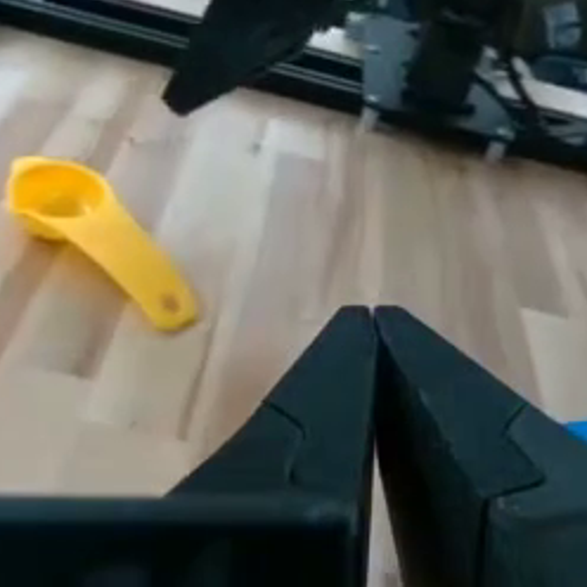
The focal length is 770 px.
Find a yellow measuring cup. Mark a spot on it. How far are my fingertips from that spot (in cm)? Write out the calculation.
Where the fingertips would meet: at (378, 344), depth: about 11.0 cm
Yellow measuring cup: at (62, 204), depth: about 42.3 cm
Forward = object depth - fingertip depth = 42.3 - 11.0 = 31.3 cm
Right of the fingertips: about -14.5 cm
Down from the fingertips: about -2.2 cm
Distance = sqrt(forward^2 + right^2 + down^2) = sqrt(31.3^2 + (-14.5)^2 + (-2.2)^2) = 34.6 cm
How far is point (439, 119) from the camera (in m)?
0.615
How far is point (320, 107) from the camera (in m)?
0.631
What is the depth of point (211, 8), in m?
0.361
